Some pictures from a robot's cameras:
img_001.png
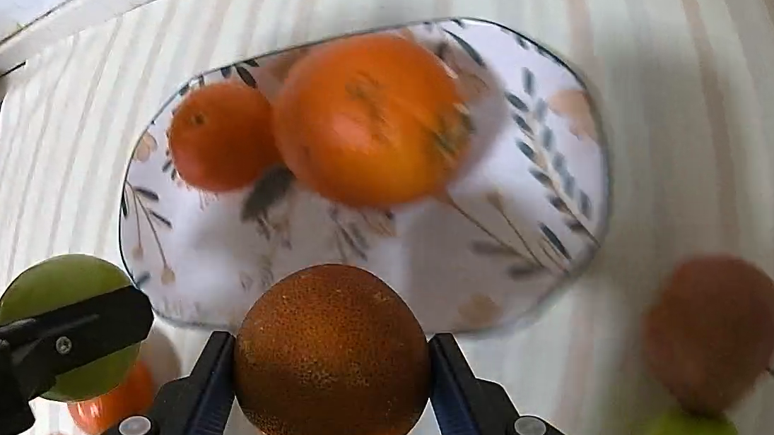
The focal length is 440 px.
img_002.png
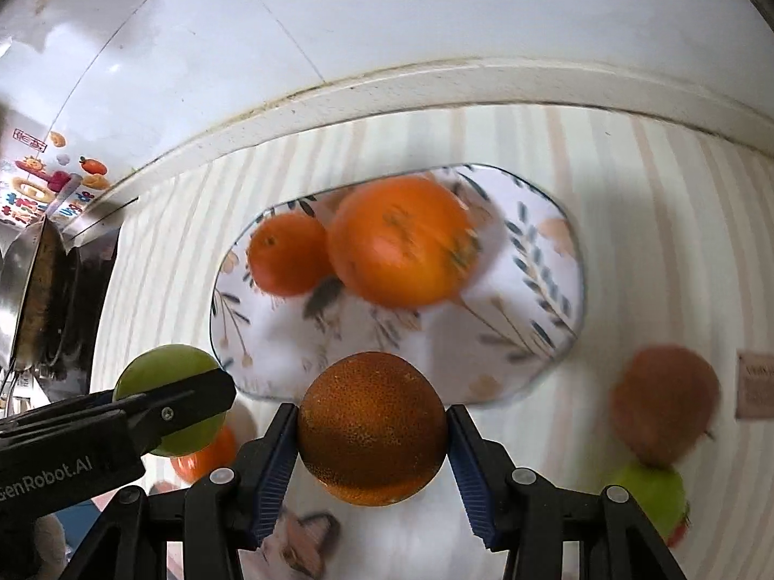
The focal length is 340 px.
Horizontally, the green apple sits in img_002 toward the left.
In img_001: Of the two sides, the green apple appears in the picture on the left.
